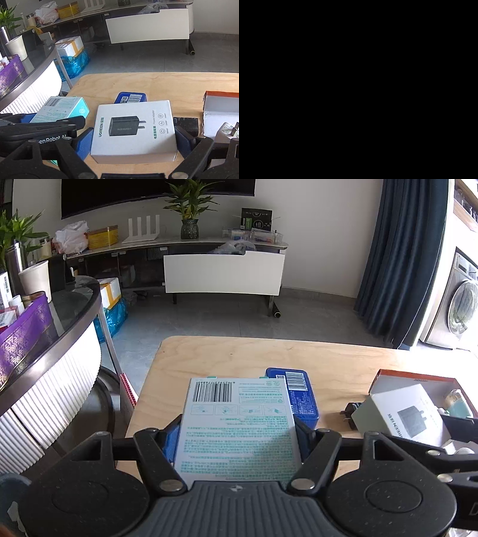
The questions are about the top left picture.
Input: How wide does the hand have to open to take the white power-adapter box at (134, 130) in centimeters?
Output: 6.1 centimetres.
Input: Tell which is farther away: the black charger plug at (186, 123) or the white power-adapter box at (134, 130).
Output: The black charger plug.
